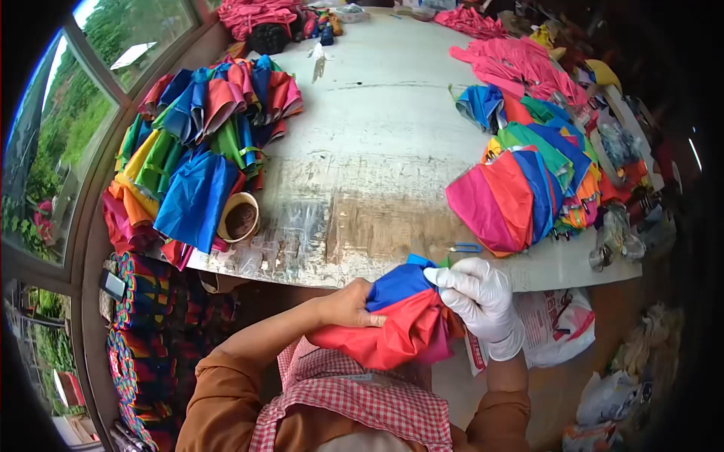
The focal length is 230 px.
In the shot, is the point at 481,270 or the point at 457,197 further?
the point at 457,197

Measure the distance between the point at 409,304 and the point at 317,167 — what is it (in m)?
0.559

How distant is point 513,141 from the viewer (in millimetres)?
596

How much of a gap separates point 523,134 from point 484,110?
0.190 m

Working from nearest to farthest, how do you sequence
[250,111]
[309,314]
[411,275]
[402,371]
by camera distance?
[411,275]
[309,314]
[402,371]
[250,111]

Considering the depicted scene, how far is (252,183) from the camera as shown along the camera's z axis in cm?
68.7

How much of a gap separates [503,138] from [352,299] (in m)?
0.728

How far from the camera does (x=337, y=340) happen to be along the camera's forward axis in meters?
0.328

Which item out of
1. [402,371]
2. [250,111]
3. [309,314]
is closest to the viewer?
[309,314]

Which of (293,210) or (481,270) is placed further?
(293,210)

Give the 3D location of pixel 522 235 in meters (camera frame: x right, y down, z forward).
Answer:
(0.476, 0.007, 0.530)

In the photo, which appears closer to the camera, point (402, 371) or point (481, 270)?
point (481, 270)

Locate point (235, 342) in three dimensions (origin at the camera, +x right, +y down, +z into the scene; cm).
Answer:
(-18.5, 17.1, 29.7)

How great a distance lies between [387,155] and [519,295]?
915 millimetres

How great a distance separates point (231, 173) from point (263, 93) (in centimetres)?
35.2

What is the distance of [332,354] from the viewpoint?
400mm

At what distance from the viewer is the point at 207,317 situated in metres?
0.907

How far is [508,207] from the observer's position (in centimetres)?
58.2

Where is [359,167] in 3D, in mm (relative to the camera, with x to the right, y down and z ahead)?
(16, -197, 683)

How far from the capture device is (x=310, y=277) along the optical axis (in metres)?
0.594

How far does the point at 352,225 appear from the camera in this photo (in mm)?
635

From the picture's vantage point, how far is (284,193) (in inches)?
26.33

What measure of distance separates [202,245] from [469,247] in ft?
2.490
